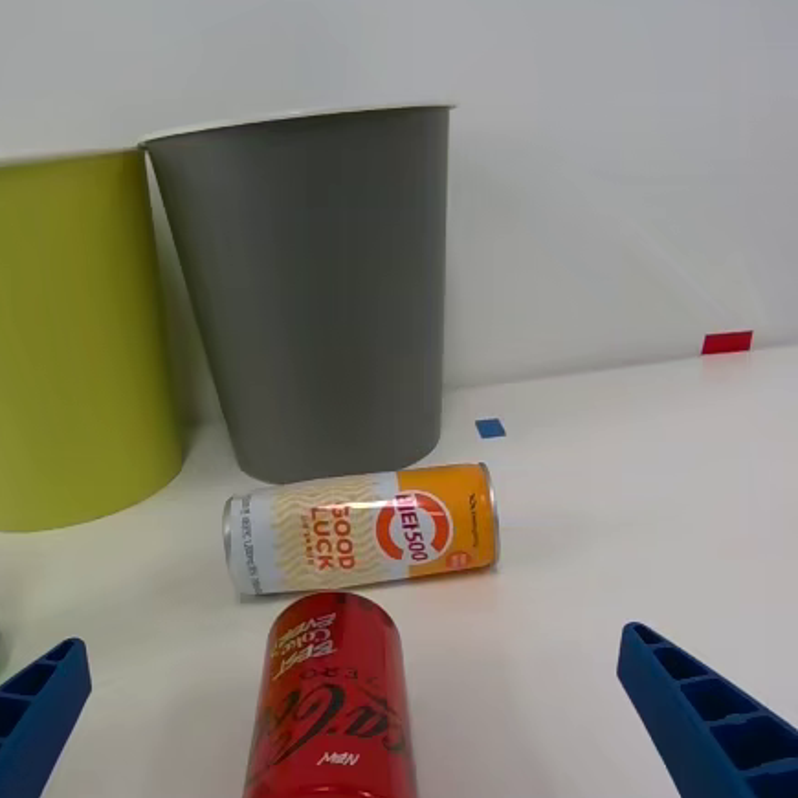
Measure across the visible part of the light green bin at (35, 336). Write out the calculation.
True span ~ 22.6 cm
Edges: (28, 163), (67, 524)
Span in the image = sqrt((67 - 28)**2 + (524 - 163)**2) = 363 px
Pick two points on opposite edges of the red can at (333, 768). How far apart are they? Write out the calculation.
True span ~ 4.8 cm
Edges: (248, 768), (413, 768)
Span in the image = 413 - 248 = 165 px
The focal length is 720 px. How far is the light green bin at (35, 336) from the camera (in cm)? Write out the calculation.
Depth = focal length * true span / span in the image = 720 * 22.6 / 363 = 44.8 cm
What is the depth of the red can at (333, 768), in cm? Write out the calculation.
Depth = focal length * true span / span in the image = 720 * 4.8 / 165 = 20.9 cm
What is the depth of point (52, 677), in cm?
12.8
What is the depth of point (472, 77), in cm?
54.0
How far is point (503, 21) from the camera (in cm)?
52.6
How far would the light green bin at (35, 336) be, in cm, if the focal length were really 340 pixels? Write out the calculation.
Depth = focal length * true span / span in the image = 340 * 22.6 / 363 = 21.2 cm
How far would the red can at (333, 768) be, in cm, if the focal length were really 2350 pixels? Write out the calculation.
Depth = focal length * true span / span in the image = 2350 * 4.8 / 165 = 68.4 cm
